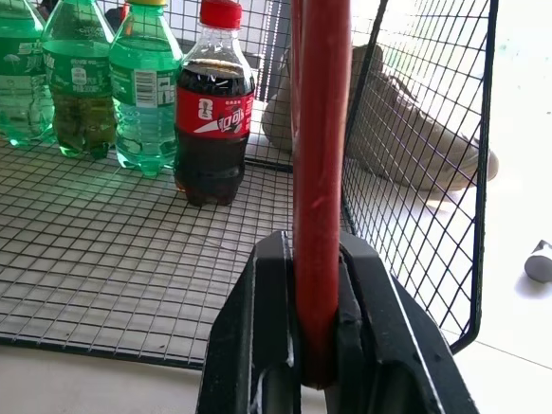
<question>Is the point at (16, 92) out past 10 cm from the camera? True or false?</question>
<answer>True</answer>
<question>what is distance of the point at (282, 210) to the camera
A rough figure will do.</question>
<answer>34 cm</answer>
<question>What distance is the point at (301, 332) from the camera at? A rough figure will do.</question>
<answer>6 cm</answer>
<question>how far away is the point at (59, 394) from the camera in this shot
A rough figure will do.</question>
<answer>17 cm</answer>
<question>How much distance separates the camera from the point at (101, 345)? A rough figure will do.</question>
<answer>19 cm</answer>
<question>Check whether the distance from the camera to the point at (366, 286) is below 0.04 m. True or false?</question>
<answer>False</answer>
